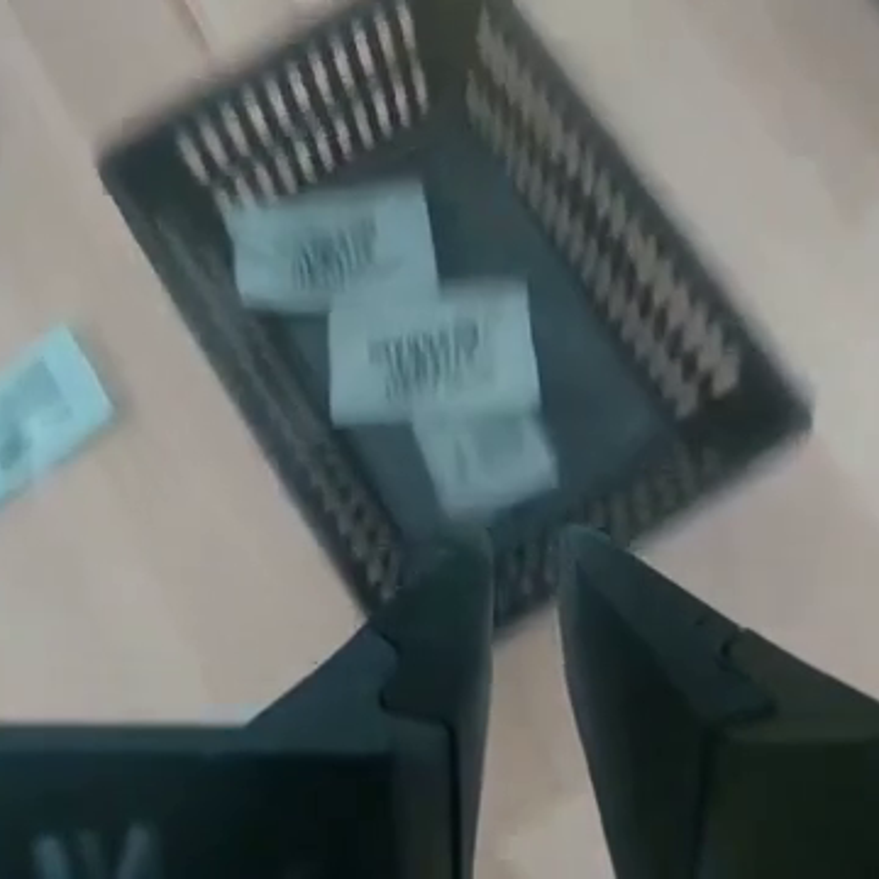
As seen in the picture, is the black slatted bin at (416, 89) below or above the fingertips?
Above
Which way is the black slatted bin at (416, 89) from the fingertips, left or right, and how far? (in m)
Left 0.016 meters
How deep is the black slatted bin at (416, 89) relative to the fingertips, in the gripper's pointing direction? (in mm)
164 millimeters
